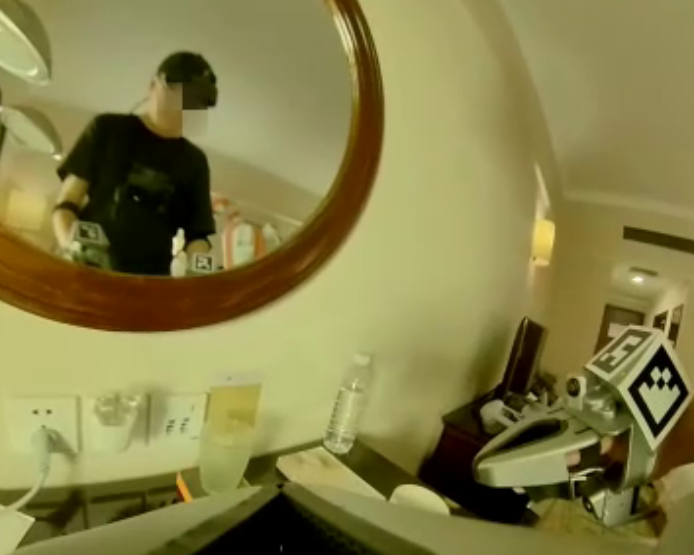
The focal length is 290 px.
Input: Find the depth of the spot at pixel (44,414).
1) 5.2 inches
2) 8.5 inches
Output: 2
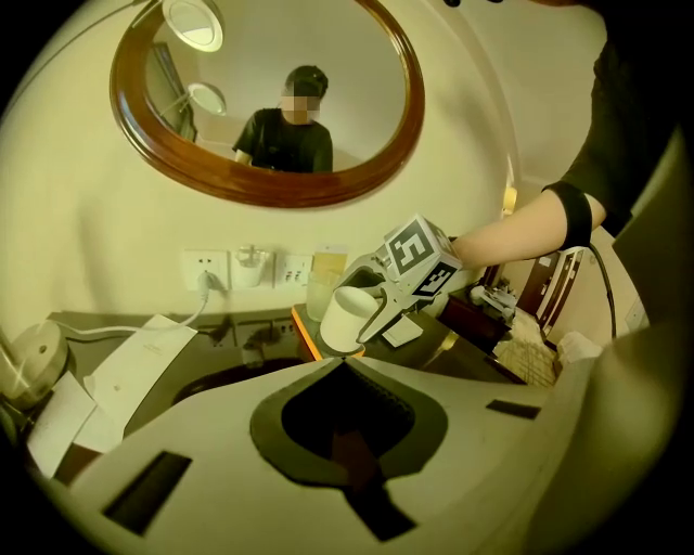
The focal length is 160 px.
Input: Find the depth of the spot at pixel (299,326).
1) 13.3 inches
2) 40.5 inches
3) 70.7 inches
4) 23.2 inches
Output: 1
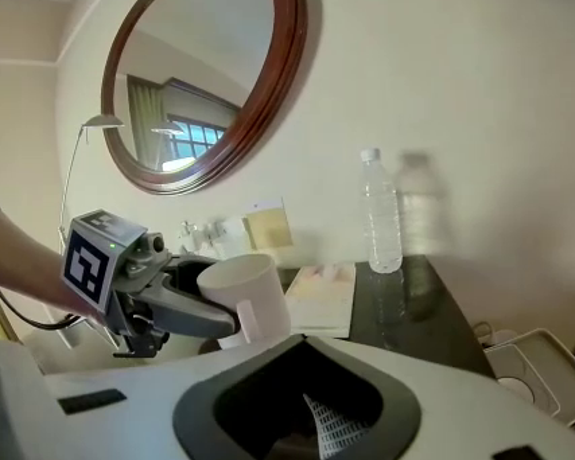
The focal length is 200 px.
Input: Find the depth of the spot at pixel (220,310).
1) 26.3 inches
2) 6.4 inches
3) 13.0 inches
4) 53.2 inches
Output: 2
